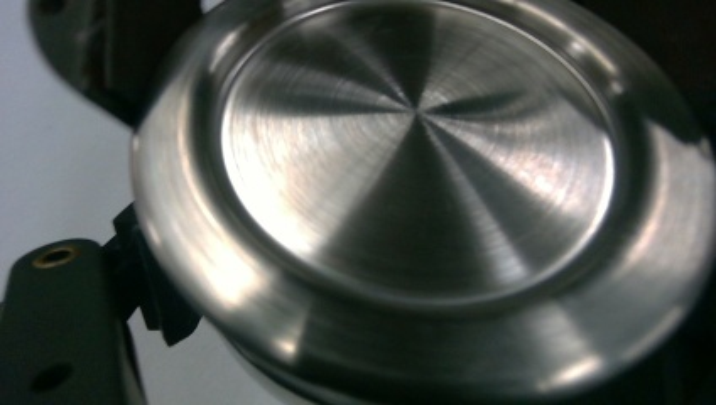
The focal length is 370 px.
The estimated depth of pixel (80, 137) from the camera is 281 mm.
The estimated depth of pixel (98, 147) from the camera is 276 mm.
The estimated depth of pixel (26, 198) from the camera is 244 mm.
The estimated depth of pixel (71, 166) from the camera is 263 mm.
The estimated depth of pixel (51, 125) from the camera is 285 mm.
